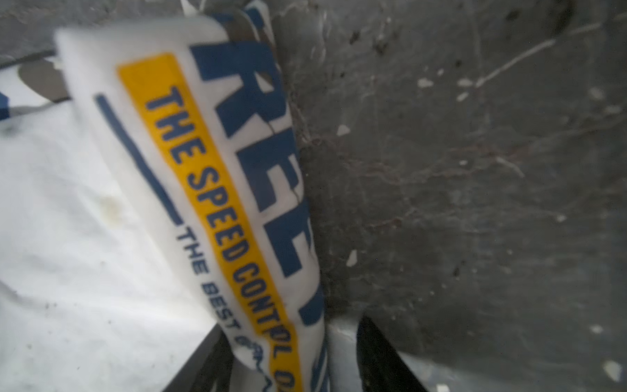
Q1. From the camera's viewpoint, is the spot at pixel (446, 91) closer in than the spot at pixel (317, 253)? True or false?
A1. true

Q2. Calculate the distance from the spot at pixel (327, 69) to the spot at pixel (446, 91).
A2. 36 millimeters

Q3. How much distance separates the camera from the spot at pixel (445, 26)?
A3. 65 millimeters

Q4. What is the depth value of the spot at pixel (327, 69)?
A4. 74 millimeters

Q5. Estimate depth: the spot at pixel (559, 153).
A5. 67 millimeters

Q6. what is distance between the spot at pixel (445, 26) and the spot at pixel (323, 167)
A6. 50 millimeters

